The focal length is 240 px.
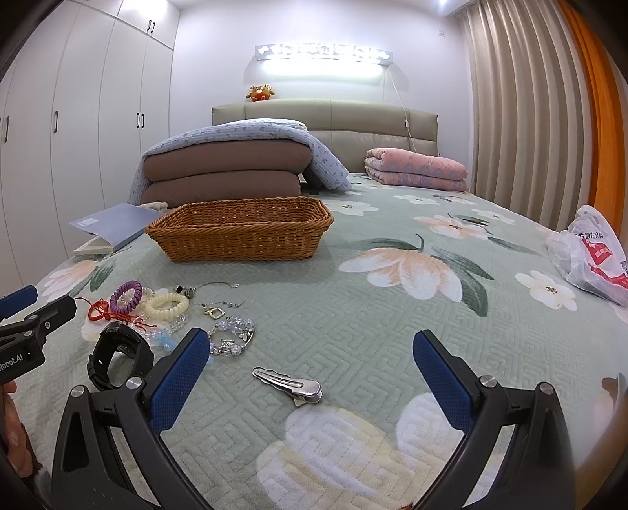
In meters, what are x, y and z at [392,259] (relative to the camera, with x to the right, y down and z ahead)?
(0.122, -0.002, 0.358)

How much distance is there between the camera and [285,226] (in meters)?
0.309

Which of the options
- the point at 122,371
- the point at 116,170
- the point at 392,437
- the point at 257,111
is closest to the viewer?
the point at 392,437

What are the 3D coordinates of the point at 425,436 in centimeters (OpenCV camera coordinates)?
(7.4, 11.5, 11.5)

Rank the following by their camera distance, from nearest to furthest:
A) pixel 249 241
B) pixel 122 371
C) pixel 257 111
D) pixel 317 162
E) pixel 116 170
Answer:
pixel 122 371 < pixel 249 241 < pixel 317 162 < pixel 116 170 < pixel 257 111

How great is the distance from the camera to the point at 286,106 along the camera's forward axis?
158.4 centimetres

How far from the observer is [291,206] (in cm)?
47.4

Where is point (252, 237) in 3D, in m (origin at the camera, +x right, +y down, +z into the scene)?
(-0.083, -0.032, 0.322)

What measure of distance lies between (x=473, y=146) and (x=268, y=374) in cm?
260.3

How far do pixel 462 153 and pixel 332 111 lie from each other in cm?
136.1

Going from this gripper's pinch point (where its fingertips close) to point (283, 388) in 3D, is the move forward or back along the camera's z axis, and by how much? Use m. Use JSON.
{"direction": "forward", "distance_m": 0.025}

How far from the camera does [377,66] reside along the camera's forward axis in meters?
1.573

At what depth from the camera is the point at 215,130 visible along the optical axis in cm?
70.3

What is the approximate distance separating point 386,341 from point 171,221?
0.396 metres

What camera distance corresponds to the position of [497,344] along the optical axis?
0.593 feet

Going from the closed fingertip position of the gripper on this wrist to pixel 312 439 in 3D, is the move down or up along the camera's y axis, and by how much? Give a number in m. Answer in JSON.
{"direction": "down", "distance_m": 0.076}

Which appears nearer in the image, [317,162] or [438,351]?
[438,351]

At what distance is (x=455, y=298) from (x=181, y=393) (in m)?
0.293

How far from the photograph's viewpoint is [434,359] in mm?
85

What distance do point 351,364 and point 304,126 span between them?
55.43 inches

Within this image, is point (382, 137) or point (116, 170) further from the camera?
point (382, 137)

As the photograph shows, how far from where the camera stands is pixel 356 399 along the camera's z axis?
14.9 cm

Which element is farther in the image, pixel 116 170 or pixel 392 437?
pixel 116 170

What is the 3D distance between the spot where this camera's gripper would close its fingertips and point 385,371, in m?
0.087

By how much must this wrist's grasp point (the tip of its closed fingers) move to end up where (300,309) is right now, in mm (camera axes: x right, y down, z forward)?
(-15, 14, 118)

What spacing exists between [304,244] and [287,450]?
0.265 m

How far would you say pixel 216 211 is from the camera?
1.508ft
